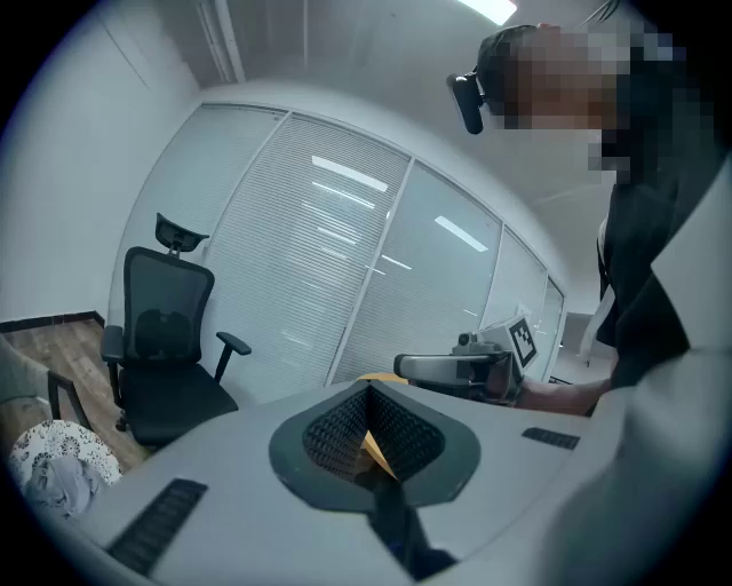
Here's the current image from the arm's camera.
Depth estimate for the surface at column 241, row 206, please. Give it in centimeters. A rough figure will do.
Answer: 96
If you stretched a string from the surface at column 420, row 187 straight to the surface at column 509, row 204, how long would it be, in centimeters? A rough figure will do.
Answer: 120
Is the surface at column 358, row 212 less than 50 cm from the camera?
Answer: no
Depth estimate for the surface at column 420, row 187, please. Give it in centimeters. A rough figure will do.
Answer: 122
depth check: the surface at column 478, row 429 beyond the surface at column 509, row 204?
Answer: no
